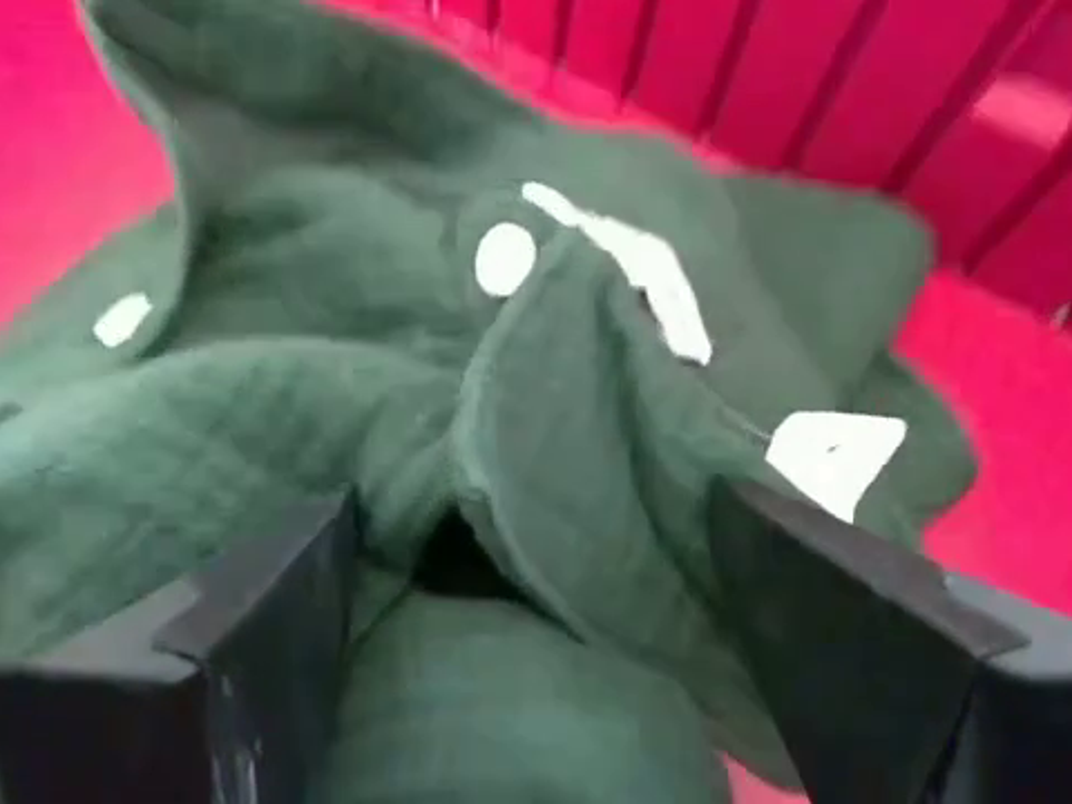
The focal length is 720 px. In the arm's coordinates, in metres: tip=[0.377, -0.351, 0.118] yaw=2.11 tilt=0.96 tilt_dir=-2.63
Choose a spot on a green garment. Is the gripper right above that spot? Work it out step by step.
Green garment: pixel (416, 447)
Where the gripper would land: (526, 525)
Error right in the image ≈ -0.017 m
Error up in the image ≈ 0.011 m
Image right, in the arm's axes = (cos(yaw), sin(yaw)) = (cos(2.11), sin(2.11)) = (-0.513, 0.858)
Image up, in the arm's axes = (-sin(yaw), cos(yaw)) = (-0.858, -0.513)
Move = error right * image right + error up * image up = -0.017 * (-0.513, 0.858) + 0.011 * (-0.858, -0.513) = (-0.001, -0.020) m
Target = tip + move = (0.377, -0.351) + (-0.001, -0.020) = (0.376, -0.371) m
Length of the move = sqrt((-0.001)^2 + (-0.020)^2) = 0.02002 m
Lined up (within 0.02 m)? 0.02002 >= 0.02, so no
